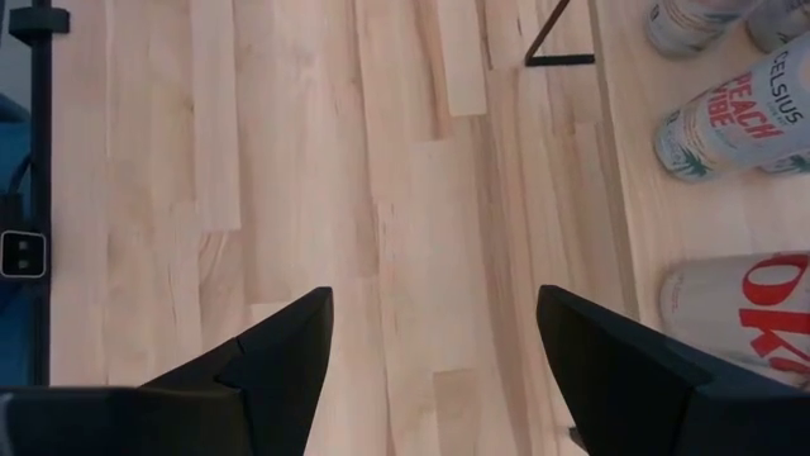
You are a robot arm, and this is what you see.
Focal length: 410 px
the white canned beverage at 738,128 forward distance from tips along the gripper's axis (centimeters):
13.9
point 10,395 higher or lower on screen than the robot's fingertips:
lower
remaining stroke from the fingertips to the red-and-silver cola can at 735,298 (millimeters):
99
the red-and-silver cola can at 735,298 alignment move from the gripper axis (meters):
right 0.170, down 0.056
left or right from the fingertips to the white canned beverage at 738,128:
right
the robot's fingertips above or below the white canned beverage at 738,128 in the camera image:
below
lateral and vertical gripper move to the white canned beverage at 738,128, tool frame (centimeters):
right 17.8, up 2.9
